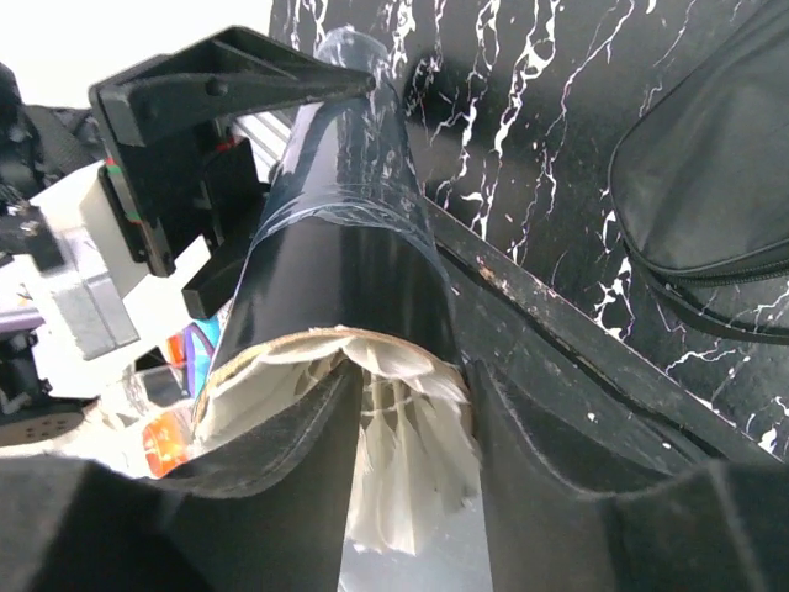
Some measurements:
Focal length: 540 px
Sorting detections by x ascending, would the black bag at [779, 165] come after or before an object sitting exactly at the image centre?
after
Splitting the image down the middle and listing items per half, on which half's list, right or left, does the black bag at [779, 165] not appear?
left
